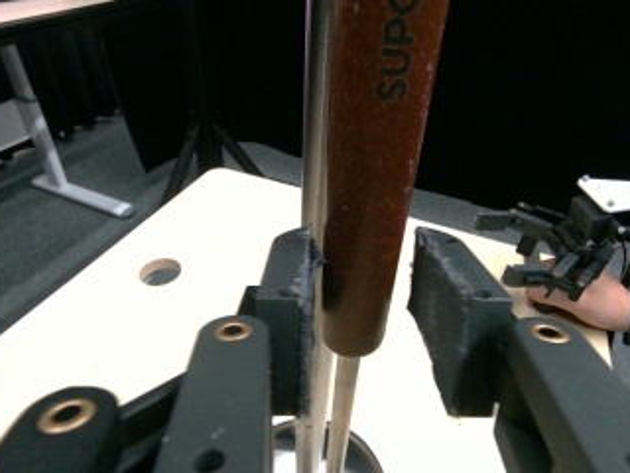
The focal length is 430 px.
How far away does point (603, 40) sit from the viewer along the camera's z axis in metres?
1.151

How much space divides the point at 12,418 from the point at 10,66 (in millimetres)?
1636

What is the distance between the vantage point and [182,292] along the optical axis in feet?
1.669

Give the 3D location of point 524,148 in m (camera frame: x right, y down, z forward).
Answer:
(0.701, -0.292, 1.402)

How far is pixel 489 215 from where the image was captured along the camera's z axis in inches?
18.74

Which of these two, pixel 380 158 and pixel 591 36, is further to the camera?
pixel 591 36

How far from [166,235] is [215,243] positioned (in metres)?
0.071

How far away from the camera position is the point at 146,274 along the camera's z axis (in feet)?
1.759

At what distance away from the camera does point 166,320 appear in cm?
47.6

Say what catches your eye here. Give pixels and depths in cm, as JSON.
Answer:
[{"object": "handle", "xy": [373, 186], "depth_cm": 8.2}]

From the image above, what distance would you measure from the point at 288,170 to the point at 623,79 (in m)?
1.299

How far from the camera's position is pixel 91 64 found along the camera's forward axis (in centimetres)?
237.2

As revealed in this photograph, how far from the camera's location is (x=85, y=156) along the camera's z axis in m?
2.194

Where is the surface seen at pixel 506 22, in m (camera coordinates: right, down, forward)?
(0.553, -0.615, 1.208)

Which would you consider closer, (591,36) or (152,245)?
(152,245)

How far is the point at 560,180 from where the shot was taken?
56.21 inches

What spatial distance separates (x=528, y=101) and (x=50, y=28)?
1.370 metres

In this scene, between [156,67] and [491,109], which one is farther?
[156,67]
